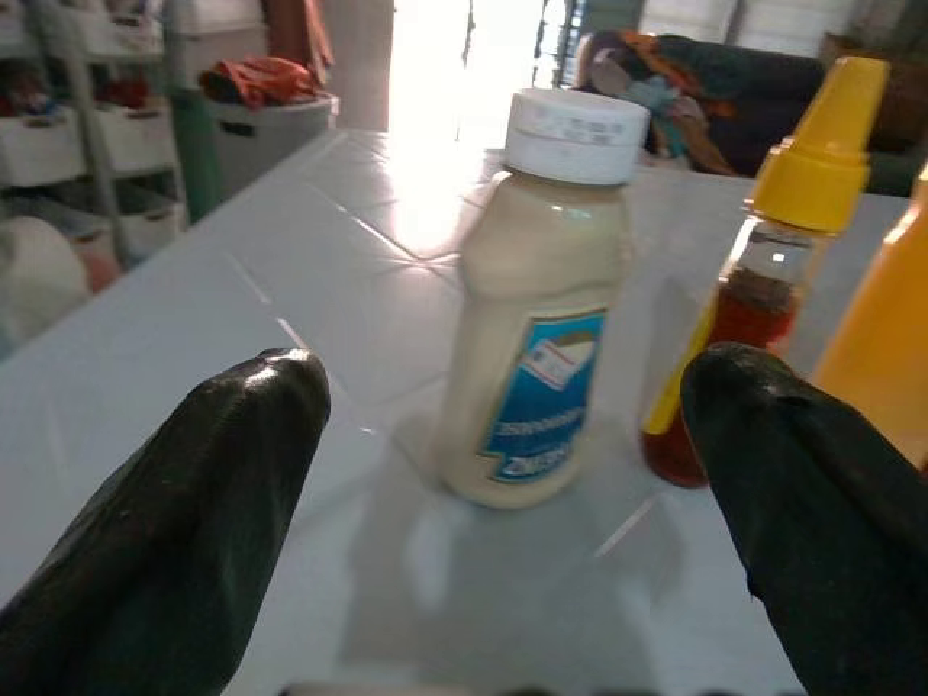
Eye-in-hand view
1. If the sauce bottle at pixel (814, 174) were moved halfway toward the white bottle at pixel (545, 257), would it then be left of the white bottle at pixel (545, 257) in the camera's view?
no
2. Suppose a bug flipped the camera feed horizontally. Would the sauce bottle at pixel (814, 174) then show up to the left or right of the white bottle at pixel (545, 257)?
left
